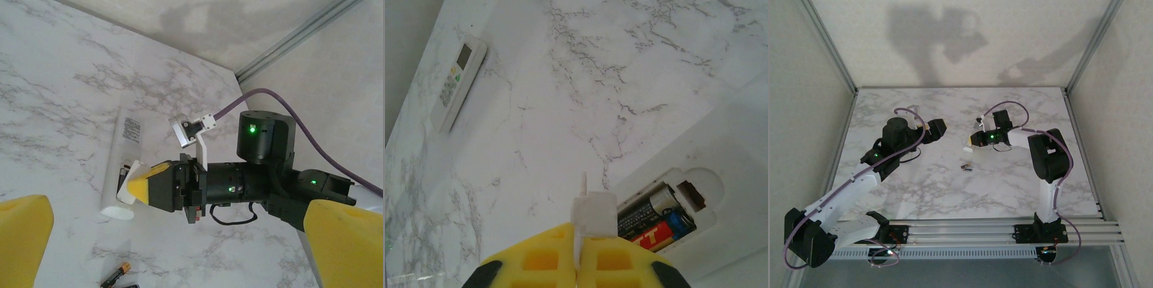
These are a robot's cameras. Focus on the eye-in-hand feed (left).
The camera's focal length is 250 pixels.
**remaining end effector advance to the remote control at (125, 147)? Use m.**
0.263 metres

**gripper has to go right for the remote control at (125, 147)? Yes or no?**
no

